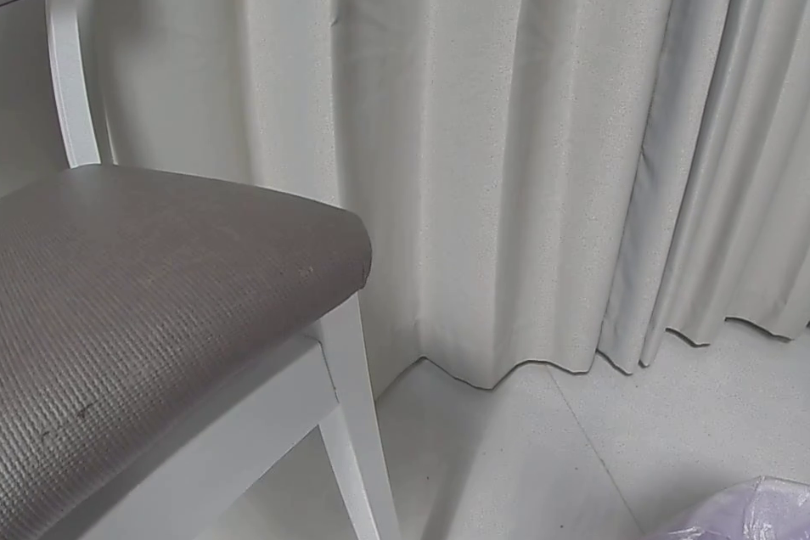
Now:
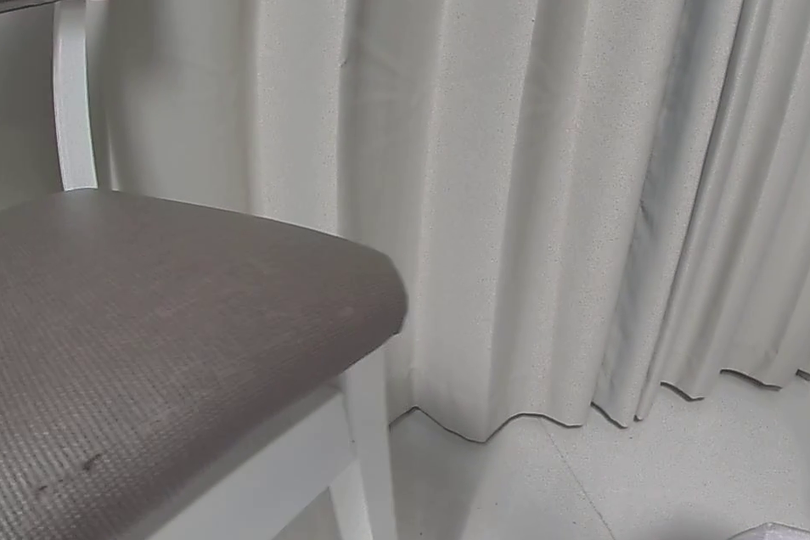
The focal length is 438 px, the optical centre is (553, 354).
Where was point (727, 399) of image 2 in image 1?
[733, 347]
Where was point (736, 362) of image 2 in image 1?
[743, 310]
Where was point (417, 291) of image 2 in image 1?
[419, 241]
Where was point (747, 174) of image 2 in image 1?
[757, 119]
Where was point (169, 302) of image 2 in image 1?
[151, 271]
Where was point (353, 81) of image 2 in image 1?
[342, 39]
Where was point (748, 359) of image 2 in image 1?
[756, 308]
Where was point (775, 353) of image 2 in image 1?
[784, 304]
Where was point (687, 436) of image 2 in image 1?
[693, 385]
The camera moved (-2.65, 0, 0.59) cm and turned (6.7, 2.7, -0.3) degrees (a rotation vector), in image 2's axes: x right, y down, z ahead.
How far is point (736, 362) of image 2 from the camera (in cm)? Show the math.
Match in image 1: (743, 310)
Lens distortion: too large to triangulate
Estimated depth ≈ 100.3 cm
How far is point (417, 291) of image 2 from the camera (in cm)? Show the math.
Match in image 1: (419, 241)
Lens distortion: small
Corrected for the turn = (419, 241) rotated by (-6.7, -2.7, 0.3) degrees = (400, 292)
Shift in x = 400 − 417 = -17 px
Pixels from centre = 400 − 553 = -153 px
Depth = (focal length × move right − pixels from centre × move ahead) / shift = (438 × (-2.65) − (-153) × 0.59) / (-17) = (-1160.7 − (-90.27)) / (-17) = -1070.43 / (-17) = 63.0 cm
